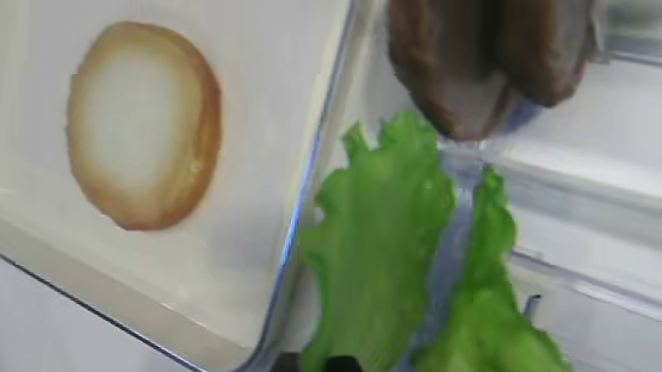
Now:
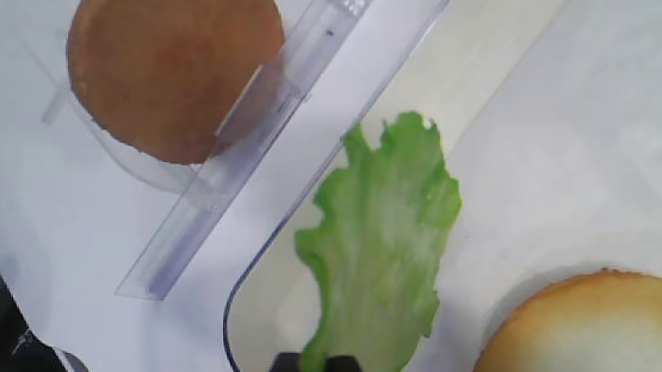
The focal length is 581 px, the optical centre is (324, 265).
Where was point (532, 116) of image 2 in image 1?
out of view
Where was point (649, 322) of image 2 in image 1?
[124, 57]
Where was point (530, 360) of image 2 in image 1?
[87, 117]
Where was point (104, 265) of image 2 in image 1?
out of view
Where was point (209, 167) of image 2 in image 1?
out of view
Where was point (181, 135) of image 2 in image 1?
out of view
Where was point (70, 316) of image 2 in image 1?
out of view
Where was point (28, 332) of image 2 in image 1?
out of view
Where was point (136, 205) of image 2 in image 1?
out of view
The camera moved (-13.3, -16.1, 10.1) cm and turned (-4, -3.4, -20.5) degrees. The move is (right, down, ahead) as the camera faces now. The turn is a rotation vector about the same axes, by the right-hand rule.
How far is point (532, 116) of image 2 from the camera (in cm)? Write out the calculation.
In image 1: out of view, so can't triangulate
Estimated depth ≈ 21.9 cm
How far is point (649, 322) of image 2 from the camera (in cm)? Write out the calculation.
In image 1: (124, 57)
Lens distortion: small
With the camera's turn undone = (124, 57) rotated by (4, 3.4, 20.5) degrees = (249, -38)
Parallax in x = 249 - 649 = -400 px
Pixels from centre = 249 - 324 = -75 px
Depth = (focal length · move right - pixels from centre · move ahead) / parallax = (581 · (-13.3) - (-75) · 10.1) / (-400) = (-7727.3 - (-757.5)) / (-400) = -6969.8 / (-400) = 17.4 cm
